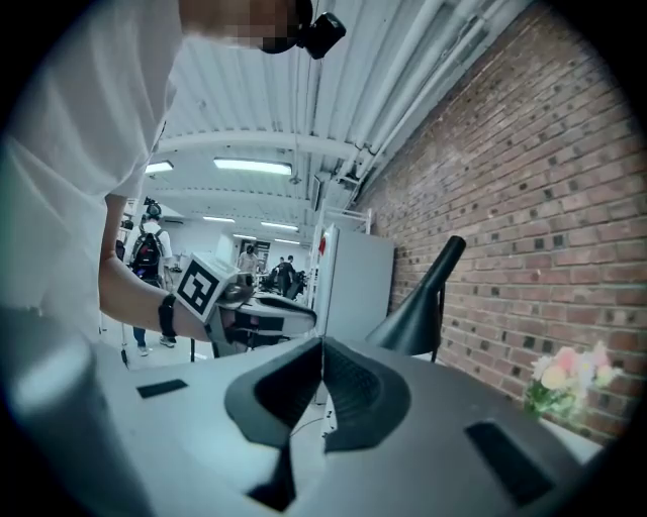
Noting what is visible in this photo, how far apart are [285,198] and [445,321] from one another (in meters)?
3.629

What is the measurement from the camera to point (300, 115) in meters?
1.396

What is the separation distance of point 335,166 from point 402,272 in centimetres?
202.2

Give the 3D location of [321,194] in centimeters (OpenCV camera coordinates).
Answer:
(-5.1, -115.7, 271.4)

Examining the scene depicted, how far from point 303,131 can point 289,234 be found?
282.1cm

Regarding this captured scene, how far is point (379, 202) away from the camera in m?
1.733

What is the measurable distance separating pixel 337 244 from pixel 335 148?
143.0 centimetres

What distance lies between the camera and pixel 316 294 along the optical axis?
144.5cm

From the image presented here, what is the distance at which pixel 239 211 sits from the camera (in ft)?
12.944

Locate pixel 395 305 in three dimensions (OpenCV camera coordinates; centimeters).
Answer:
(57.2, 39.4, 113.9)

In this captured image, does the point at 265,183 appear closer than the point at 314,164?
No

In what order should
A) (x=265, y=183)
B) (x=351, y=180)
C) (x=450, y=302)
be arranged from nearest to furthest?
(x=450, y=302) → (x=351, y=180) → (x=265, y=183)

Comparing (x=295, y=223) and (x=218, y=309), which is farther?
(x=295, y=223)

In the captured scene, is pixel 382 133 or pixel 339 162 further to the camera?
pixel 339 162

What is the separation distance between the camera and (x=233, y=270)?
211 millimetres

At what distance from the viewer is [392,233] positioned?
4.476 ft

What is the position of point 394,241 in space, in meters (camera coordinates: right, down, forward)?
(0.636, -0.135, 1.316)

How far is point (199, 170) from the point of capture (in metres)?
2.342

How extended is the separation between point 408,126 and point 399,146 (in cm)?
27.0

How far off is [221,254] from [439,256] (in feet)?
16.349

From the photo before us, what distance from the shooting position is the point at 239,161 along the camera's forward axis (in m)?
1.710

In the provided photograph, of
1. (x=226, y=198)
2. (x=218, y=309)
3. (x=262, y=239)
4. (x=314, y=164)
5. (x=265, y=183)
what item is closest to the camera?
(x=218, y=309)

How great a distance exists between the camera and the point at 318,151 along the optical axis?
5.864ft
